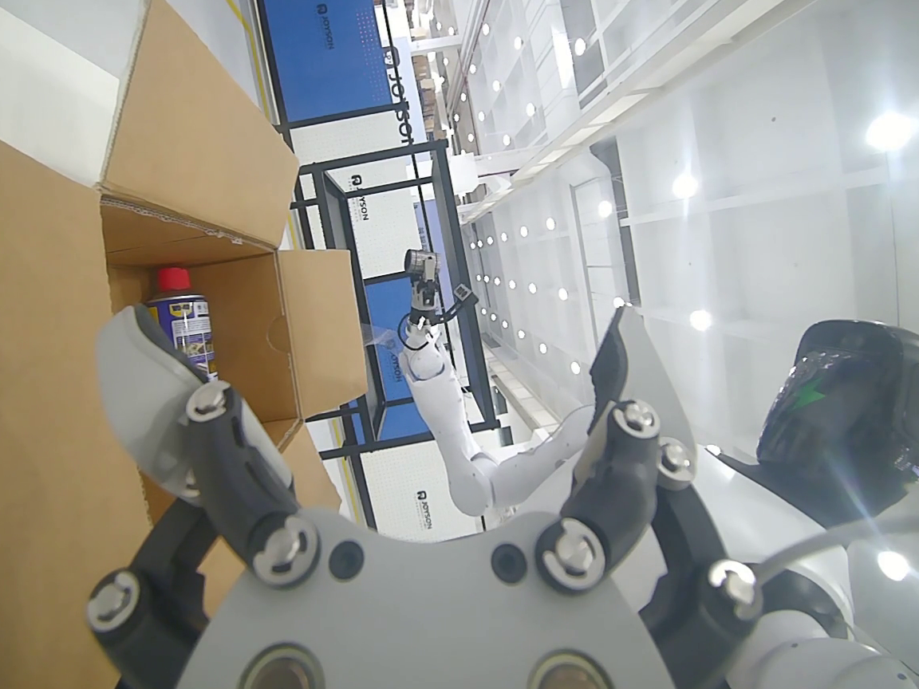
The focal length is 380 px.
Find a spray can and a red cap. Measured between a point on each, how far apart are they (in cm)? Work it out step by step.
Spray can: pixel (179, 310), depth ≈ 42.7 cm
Red cap: pixel (168, 277), depth ≈ 43.5 cm
Gap across the image ≈ 4.2 cm
Depth gap = 43.5 - 42.7 = 0.8 cm
Distance = sqrt(gap across the image^2 + depth gap^2) = sqrt(4.2^2 + 0.8^2) = 4.3 cm
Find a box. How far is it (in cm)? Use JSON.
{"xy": [45, 505], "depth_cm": 12.8}
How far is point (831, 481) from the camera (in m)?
0.391
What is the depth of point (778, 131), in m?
3.177
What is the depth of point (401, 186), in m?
1.401
